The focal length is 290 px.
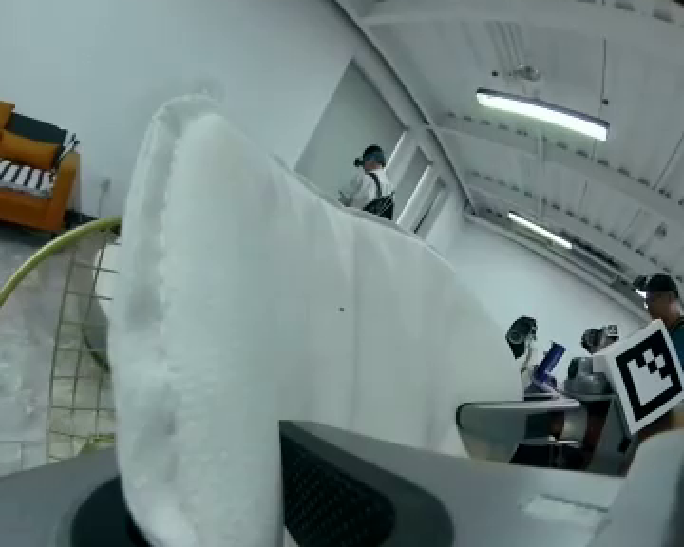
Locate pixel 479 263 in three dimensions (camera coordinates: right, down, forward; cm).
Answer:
(278.1, -21.6, 592.7)

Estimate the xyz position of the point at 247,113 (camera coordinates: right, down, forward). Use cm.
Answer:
(-70.2, -134.6, 212.5)

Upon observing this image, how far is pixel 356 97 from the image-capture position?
115.02 inches

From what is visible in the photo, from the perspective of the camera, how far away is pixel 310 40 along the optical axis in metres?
2.195

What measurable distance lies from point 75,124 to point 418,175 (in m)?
4.542

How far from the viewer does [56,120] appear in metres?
1.128

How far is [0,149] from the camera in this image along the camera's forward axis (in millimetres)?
823

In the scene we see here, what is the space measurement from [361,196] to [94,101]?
2196 mm

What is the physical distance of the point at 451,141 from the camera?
429.1 cm

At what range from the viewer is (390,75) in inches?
121.22

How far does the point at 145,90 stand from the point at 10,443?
2154 millimetres

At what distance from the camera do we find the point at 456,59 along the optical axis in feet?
8.402

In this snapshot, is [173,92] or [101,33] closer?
[101,33]

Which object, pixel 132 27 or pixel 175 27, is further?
pixel 175 27

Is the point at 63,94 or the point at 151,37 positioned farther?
the point at 151,37

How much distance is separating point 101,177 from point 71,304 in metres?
1.177

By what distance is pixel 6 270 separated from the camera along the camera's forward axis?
721 millimetres

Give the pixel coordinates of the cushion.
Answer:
(263, 337)
